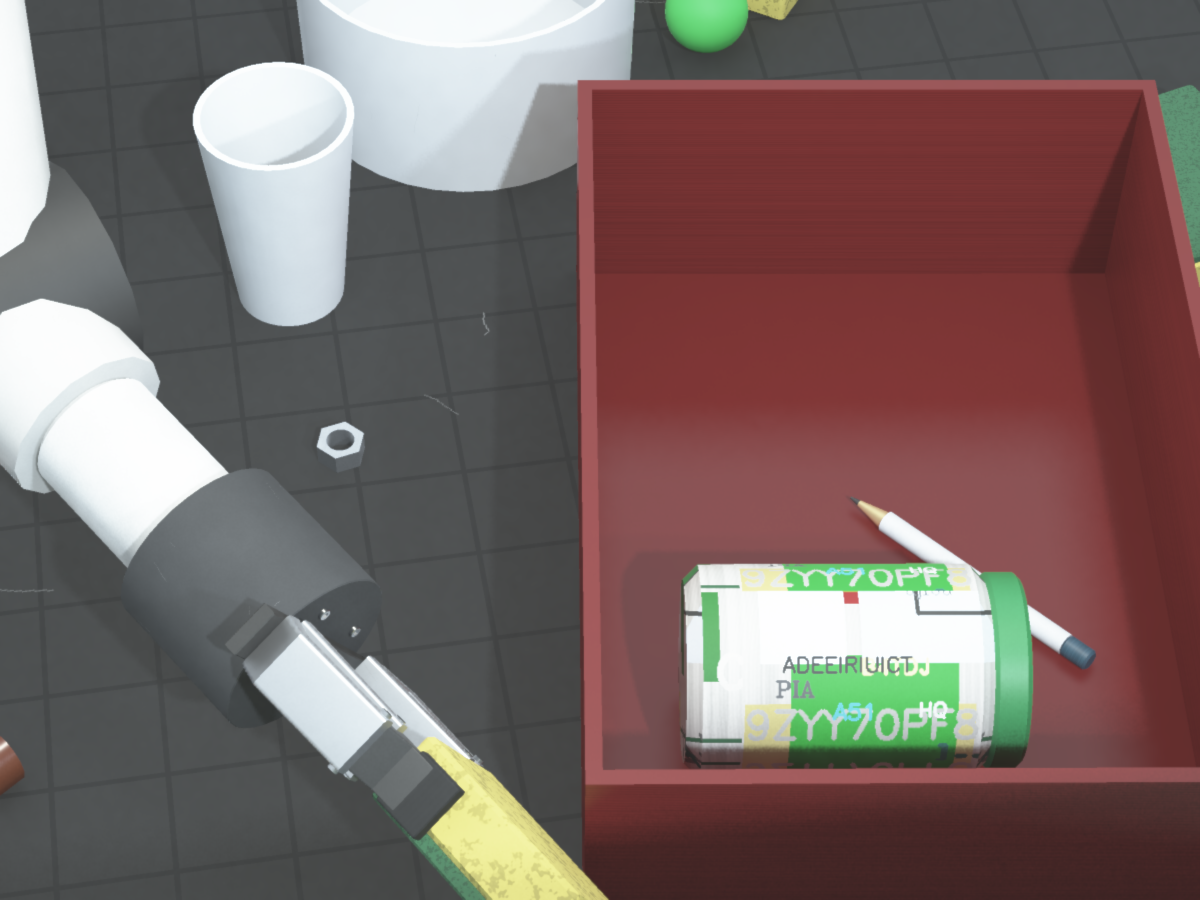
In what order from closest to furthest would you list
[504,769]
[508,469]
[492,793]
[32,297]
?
[492,793] < [32,297] < [504,769] < [508,469]

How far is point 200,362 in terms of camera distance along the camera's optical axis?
129.9 cm

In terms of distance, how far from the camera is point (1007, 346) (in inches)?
51.48

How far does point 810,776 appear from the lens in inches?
39.57

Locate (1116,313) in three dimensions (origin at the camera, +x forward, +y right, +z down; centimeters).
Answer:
(131.2, 24.3, -6.4)

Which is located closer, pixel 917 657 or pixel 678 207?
pixel 917 657

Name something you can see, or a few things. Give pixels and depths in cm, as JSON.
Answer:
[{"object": "cup", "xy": [286, 202], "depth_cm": 124.4}]

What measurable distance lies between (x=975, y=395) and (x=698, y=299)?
0.140 meters

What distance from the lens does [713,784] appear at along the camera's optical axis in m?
1.003

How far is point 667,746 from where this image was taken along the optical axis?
115.5cm

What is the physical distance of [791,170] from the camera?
128.6cm

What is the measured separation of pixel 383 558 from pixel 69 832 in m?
0.187

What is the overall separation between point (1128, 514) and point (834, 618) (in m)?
0.210

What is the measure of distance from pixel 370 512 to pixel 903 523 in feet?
0.773

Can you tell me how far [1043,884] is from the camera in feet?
3.463

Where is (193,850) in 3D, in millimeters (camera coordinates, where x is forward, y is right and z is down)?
(1123, -164, 161)

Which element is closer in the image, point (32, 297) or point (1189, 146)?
point (32, 297)

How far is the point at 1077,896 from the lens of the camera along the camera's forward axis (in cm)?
106.2
